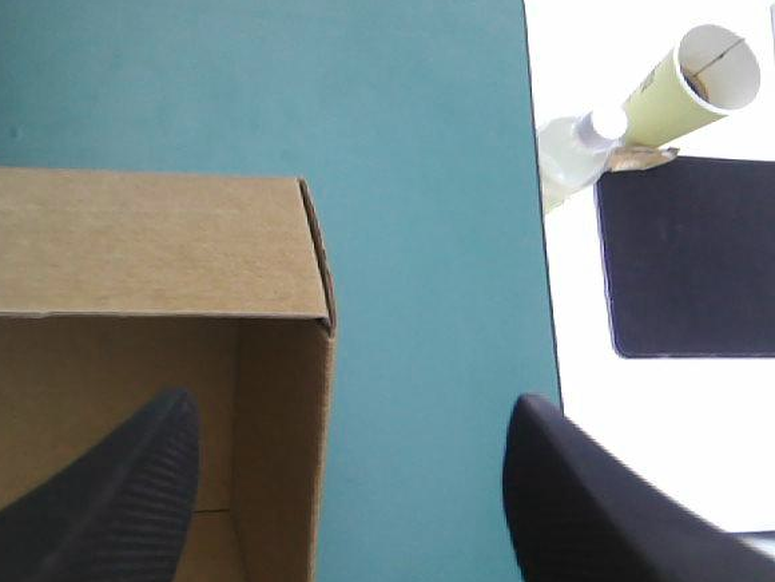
* **planar TCP move to the teal-green cover near column 378, row 87:** 0.018 metres to the right, 0.030 metres up
* **the teal-green cover near column 378, row 87 forward offset from the gripper tips along the gripper's pointing direction:** 0.331 metres
